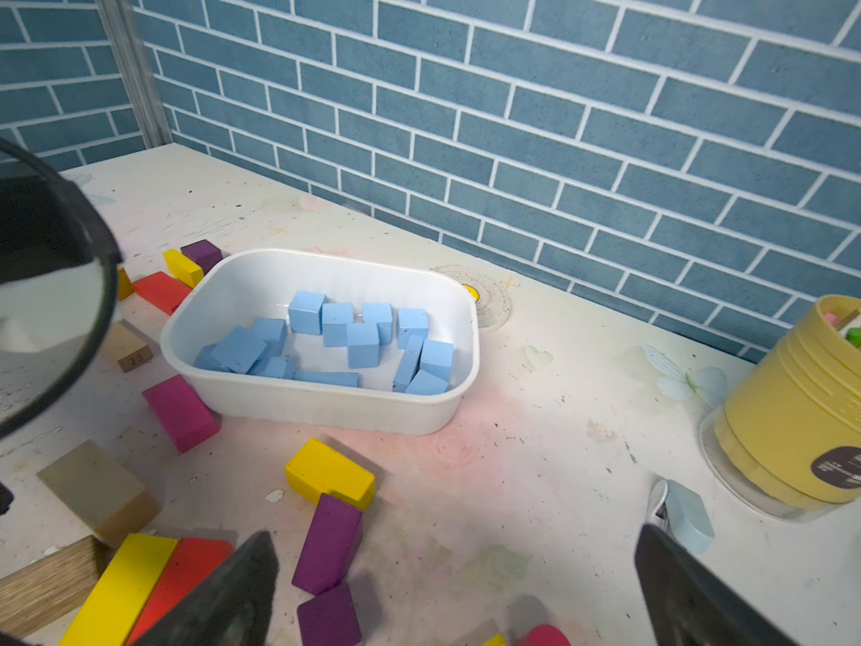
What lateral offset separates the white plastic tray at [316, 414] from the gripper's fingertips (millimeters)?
Left by 110 millimeters
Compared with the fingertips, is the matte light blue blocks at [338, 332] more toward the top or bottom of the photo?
Top
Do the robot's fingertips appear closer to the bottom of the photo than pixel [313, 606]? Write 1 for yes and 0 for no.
0
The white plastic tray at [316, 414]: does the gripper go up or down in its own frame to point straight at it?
Down
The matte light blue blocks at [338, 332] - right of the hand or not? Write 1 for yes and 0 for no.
0
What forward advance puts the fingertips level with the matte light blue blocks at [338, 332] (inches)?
Approximately 10.7 inches
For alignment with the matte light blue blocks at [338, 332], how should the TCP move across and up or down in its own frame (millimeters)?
Left by 114 millimeters; down by 77 millimeters
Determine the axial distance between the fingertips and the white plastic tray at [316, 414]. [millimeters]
Approximately 178 millimeters
